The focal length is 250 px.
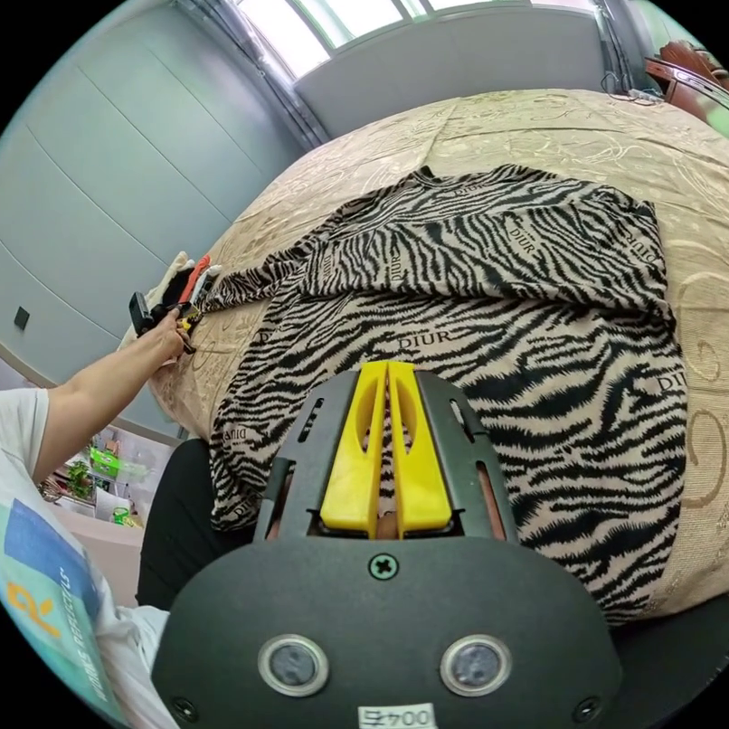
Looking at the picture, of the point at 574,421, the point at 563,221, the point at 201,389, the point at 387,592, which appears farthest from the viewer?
the point at 201,389

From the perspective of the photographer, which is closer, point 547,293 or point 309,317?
point 547,293

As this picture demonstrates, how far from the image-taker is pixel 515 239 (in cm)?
28.0

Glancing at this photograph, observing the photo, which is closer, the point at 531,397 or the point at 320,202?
the point at 531,397

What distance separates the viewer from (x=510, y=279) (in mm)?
254

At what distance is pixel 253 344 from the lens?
446mm

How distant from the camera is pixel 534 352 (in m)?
0.209

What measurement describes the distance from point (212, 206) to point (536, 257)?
2.092 metres

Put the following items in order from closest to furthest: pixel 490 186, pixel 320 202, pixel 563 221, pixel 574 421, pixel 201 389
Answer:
pixel 574 421 < pixel 563 221 < pixel 490 186 < pixel 201 389 < pixel 320 202

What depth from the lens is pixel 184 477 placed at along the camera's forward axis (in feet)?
1.307

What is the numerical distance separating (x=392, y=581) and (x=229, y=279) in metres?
0.795

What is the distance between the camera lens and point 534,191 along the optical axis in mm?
316

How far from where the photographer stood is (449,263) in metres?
0.316

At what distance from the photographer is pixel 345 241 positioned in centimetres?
46.6

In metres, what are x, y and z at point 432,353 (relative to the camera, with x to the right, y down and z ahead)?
(0.073, -0.013, 0.266)

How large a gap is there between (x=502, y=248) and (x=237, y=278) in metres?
0.629

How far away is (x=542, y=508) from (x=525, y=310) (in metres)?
0.197

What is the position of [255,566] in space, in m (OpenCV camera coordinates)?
(-0.026, 0.045, 0.044)

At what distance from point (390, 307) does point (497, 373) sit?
0.571 ft

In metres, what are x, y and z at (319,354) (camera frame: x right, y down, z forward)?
(-0.063, -0.015, 0.352)

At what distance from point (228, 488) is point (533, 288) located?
537mm

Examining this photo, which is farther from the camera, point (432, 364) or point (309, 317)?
point (309, 317)

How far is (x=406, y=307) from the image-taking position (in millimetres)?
323
